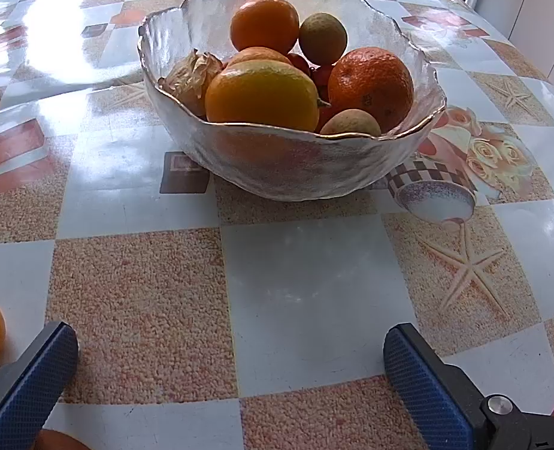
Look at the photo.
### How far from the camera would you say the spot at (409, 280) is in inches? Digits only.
5

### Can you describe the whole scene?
A clear glass bowl with a wavy, gold-coloured rim sits on a table, holding round orange, yellow and brownish items that look like fruit. The table is covered with a shiny checked covering printed with starfish and roses. Two blue-and-black gripper fingers reach in from the bottom of the view.

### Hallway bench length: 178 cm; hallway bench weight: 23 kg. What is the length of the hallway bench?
The hallway bench is 178 cm long.

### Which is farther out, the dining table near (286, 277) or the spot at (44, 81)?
spot at (44, 81)

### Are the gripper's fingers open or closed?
Open.

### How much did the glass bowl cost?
Can't tell from the photo.

